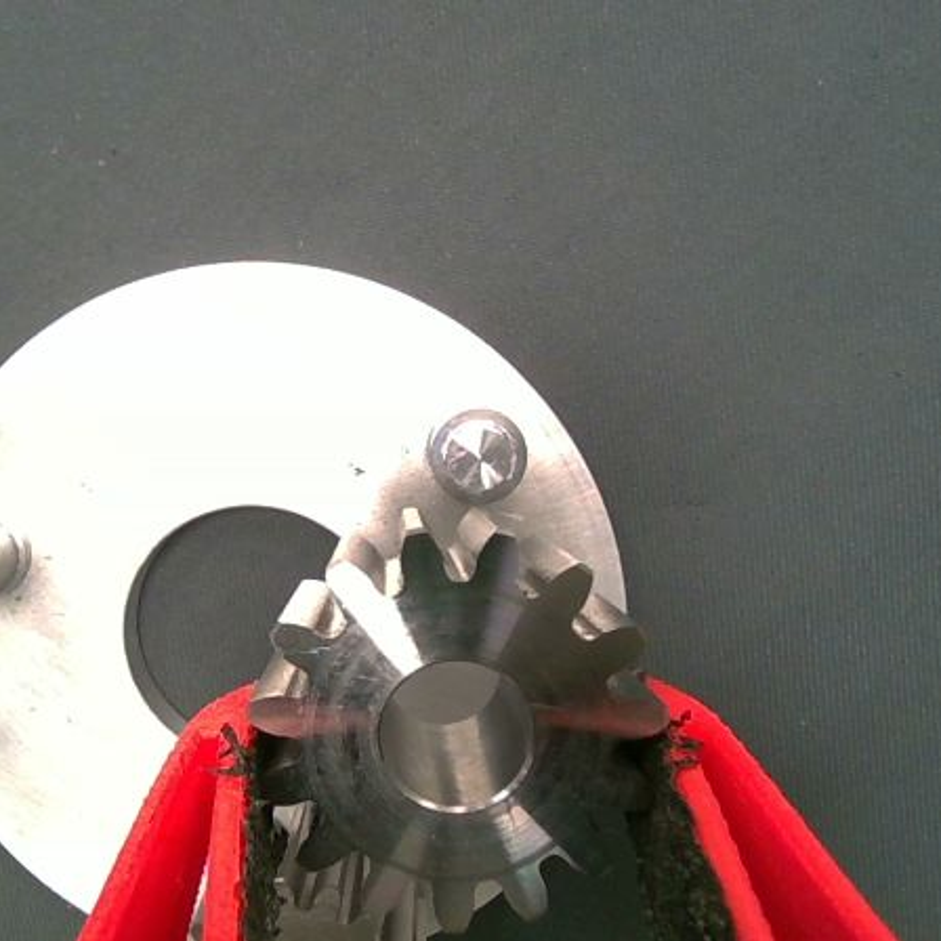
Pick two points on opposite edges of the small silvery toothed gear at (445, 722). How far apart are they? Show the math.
Physical size ~ 3.9 cm
Edge pixels: (268, 671), (639, 779)
Size in the image = sqrt((639 - 268)**2 + (779 - 671)**2) = 386 px
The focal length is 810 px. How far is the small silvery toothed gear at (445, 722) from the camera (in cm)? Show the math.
Depth = focal length * physical size / size in the image = 810 * 3.9 / 386 = 8.2 cm
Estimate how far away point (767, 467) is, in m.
0.15
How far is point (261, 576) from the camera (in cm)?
15.7
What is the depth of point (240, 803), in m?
0.07
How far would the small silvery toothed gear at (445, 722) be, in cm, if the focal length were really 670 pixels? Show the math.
Depth = focal length * physical size / size in the image = 670 * 3.9 / 386 = 6.8 cm
